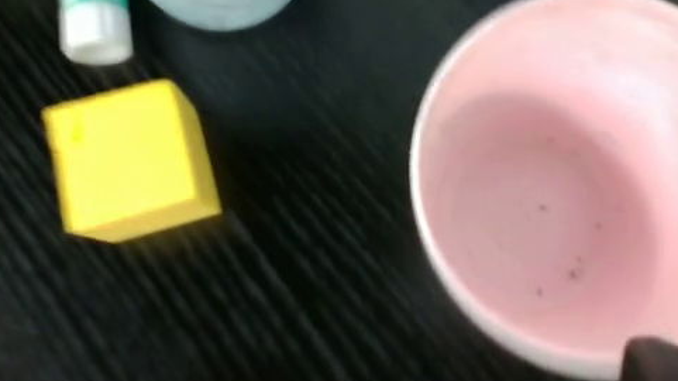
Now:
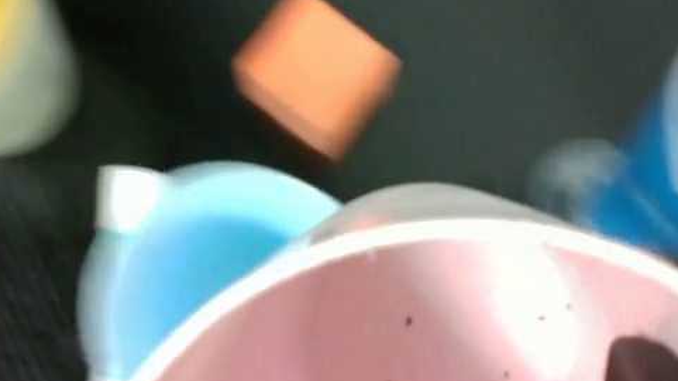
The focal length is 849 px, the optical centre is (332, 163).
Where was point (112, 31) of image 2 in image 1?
out of view
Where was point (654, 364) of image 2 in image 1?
on the gripper
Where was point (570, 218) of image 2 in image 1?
out of view
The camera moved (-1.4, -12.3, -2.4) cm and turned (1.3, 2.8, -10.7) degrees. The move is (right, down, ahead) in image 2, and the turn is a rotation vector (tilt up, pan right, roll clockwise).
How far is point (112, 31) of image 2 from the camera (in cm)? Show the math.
Same point in image 1: out of view, so can't triangulate
Depth ≈ 34.1 cm
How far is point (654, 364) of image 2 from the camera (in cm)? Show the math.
Same point in image 1: it moves with the camera, so can't triangulate
Depth ≈ 10.7 cm
